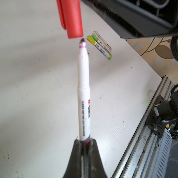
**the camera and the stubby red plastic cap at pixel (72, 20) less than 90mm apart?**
yes

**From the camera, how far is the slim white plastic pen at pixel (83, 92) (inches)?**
3.2in

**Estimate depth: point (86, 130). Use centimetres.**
8.8cm

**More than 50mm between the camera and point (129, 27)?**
yes

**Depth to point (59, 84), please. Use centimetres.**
30.6cm

